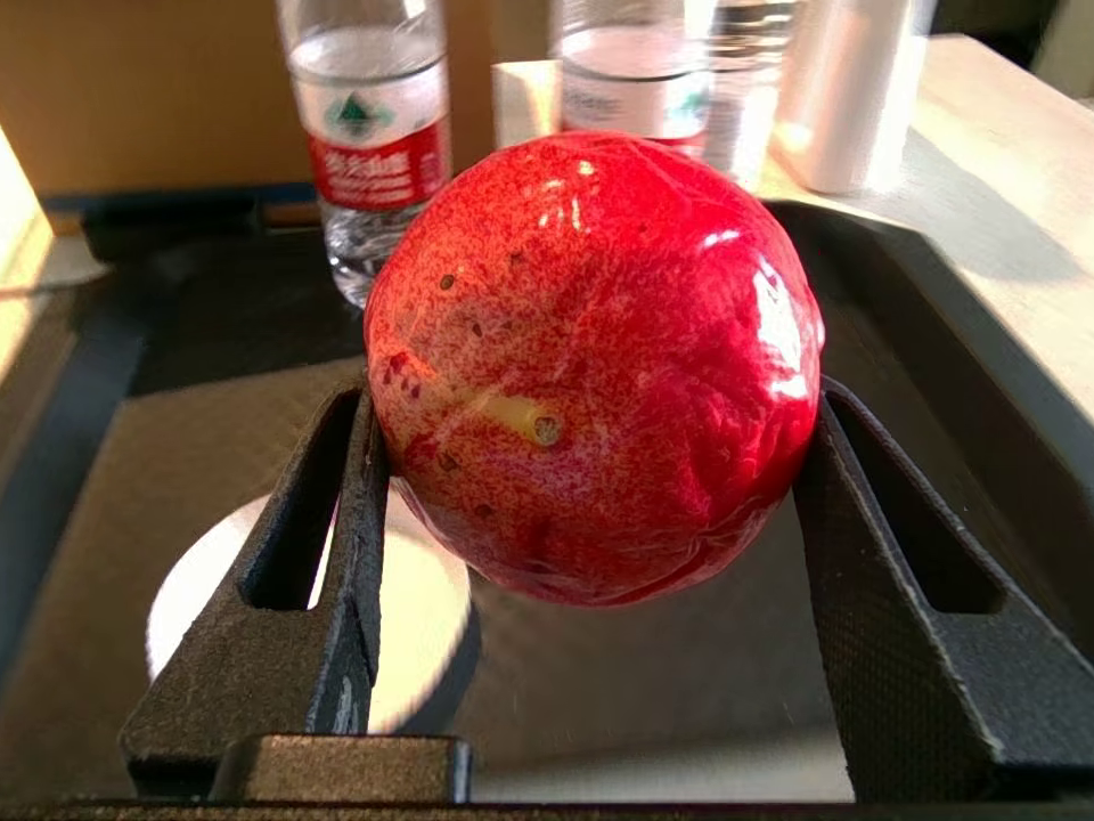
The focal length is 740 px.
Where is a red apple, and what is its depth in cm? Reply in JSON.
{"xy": [594, 366], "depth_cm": 8.5}
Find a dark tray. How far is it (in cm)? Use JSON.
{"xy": [24, 478], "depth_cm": 28.0}
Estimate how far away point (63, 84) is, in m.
0.39
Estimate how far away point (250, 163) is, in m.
0.42
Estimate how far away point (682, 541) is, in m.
0.09
